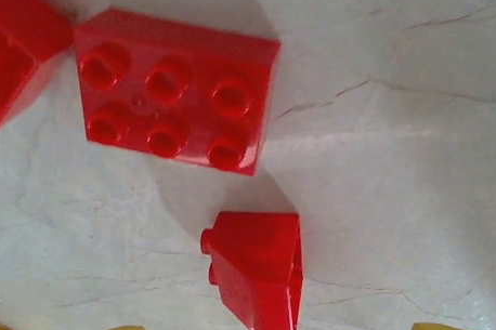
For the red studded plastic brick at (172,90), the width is 4 centimeters.
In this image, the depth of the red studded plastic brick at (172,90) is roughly 10 centimeters.
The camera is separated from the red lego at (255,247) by 13 centimeters.
